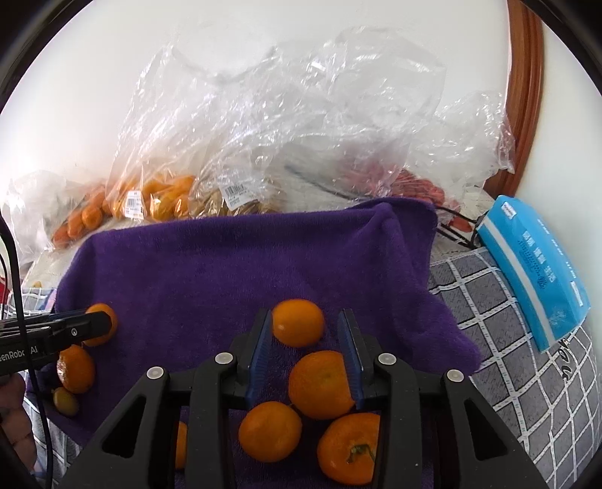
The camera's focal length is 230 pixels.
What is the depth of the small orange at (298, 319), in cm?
14.4
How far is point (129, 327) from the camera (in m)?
0.147
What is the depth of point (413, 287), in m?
0.139
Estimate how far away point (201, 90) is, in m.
0.201
